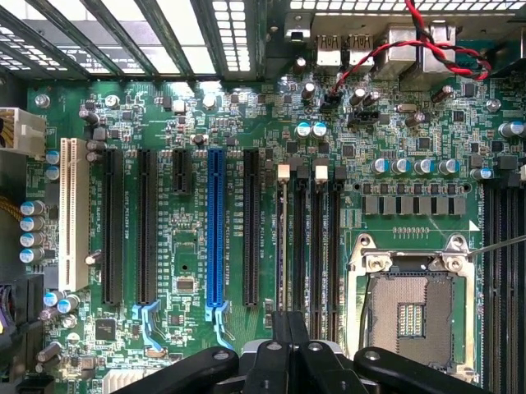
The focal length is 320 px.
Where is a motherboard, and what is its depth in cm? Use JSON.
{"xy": [209, 207], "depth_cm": 18.5}
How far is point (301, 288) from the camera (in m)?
0.192
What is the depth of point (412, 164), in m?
0.194
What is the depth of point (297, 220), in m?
0.192
